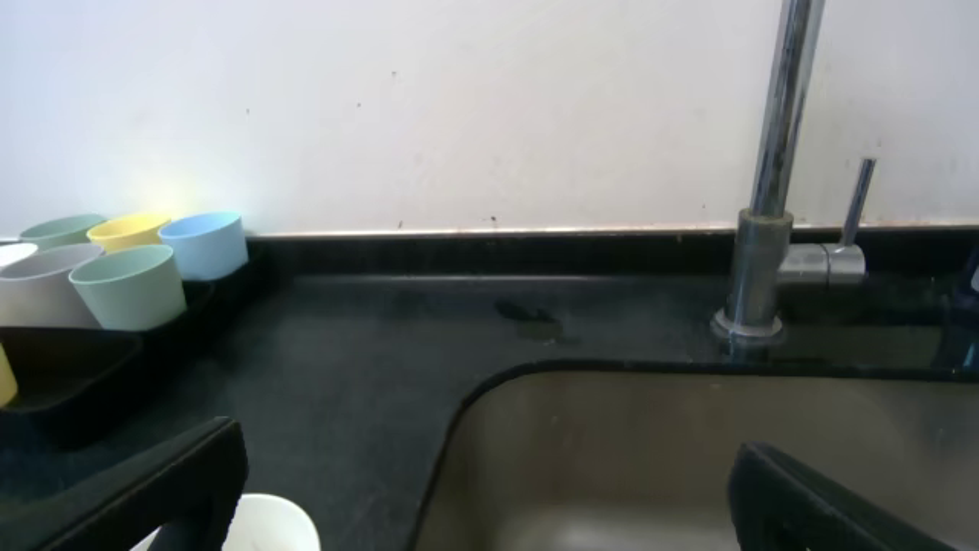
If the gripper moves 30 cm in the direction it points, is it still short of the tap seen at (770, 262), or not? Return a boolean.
false
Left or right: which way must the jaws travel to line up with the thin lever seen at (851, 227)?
From what I can see, right.
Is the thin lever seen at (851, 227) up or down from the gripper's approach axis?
You'd move down.
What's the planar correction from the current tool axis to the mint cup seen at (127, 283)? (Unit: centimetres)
It's 28.9 cm left and 11.2 cm down.
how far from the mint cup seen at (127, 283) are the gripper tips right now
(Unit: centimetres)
About 41.1 cm straight-line.
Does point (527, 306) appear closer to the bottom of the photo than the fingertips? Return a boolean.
False.
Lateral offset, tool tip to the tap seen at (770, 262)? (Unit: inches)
It's 7.6 in right.
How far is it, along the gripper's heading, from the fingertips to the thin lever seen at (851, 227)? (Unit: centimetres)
Something like 26.4 cm.
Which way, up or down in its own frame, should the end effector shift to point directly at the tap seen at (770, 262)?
You'd move down.
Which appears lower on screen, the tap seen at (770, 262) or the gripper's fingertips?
The gripper's fingertips are lower in the picture.
